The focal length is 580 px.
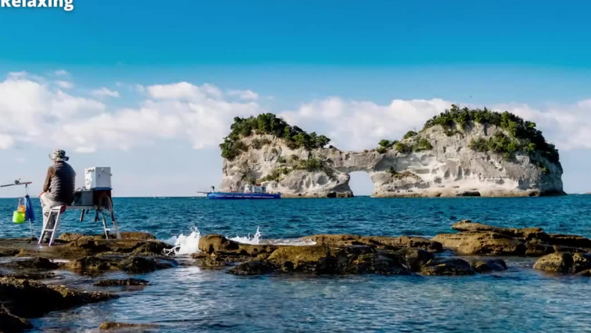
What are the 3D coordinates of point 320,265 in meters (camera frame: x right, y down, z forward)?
(0.67, 2.67, 15.65)

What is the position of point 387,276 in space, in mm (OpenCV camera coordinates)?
(2359, 2818, 14997)

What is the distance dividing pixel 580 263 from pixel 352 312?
9.11 m

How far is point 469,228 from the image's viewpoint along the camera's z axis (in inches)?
1109

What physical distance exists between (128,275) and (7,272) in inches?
114

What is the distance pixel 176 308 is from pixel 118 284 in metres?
3.07

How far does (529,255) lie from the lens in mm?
20769

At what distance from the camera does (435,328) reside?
9179 mm

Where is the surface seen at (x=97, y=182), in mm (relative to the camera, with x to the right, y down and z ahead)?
(-7210, 595, 20989)

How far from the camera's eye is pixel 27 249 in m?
19.0

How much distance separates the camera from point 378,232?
34.8m

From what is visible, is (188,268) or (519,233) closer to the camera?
(188,268)

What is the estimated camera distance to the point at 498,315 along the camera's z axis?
1029 cm

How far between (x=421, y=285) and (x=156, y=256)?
8.67 metres

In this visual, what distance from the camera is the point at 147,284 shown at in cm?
1332

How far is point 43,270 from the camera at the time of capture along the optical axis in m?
14.8

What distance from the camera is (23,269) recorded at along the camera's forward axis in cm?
1488

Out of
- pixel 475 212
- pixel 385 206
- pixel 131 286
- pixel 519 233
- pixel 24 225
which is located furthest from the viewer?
pixel 385 206

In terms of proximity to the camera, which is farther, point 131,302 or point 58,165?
point 58,165

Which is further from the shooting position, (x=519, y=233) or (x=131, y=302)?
(x=519, y=233)

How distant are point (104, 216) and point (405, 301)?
1511 cm

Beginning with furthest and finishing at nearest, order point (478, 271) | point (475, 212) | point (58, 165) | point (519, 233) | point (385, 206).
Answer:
point (385, 206), point (475, 212), point (519, 233), point (58, 165), point (478, 271)

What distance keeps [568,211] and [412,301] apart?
2313 inches
